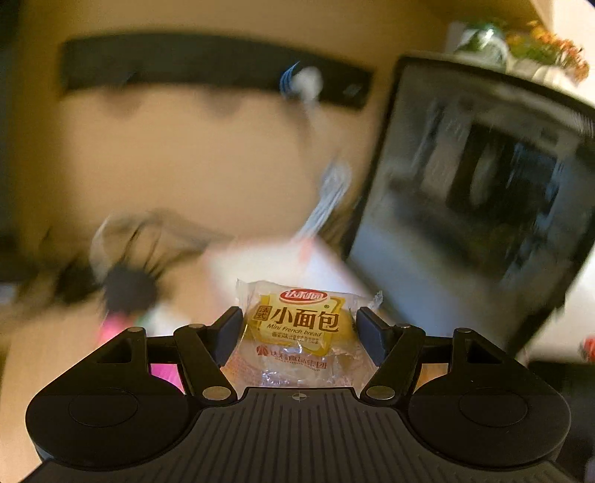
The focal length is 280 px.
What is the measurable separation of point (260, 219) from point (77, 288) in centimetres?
34.4

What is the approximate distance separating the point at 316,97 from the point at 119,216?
37.4 cm

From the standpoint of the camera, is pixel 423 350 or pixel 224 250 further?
pixel 224 250

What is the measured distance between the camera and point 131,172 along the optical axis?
35.4 centimetres

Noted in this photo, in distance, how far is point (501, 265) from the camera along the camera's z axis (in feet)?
0.931

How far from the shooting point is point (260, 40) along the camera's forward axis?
32.0cm

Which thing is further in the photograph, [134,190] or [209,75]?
[134,190]

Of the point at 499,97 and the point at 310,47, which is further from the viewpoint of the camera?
the point at 310,47

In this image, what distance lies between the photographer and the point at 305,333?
121mm

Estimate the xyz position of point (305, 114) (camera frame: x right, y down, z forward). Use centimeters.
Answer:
(0.7, -22.2, 43.4)

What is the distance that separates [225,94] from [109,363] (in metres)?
0.399

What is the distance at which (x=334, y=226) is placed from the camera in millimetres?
571

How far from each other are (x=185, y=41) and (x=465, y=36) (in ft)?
1.727

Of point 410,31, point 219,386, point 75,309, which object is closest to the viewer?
point 219,386

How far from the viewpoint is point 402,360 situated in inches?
2.96

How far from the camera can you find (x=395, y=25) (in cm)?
38.1

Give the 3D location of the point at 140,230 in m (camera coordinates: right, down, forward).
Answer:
(-0.266, -0.028, 0.409)

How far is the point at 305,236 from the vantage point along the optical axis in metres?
0.503

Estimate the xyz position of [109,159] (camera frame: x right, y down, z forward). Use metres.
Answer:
(-0.279, -0.129, 0.325)

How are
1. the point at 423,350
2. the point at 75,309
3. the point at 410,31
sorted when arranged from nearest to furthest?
1. the point at 423,350
2. the point at 75,309
3. the point at 410,31

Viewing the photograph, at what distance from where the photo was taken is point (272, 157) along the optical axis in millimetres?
452

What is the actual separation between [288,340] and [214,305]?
1.066ft

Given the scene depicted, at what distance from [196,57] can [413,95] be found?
317mm
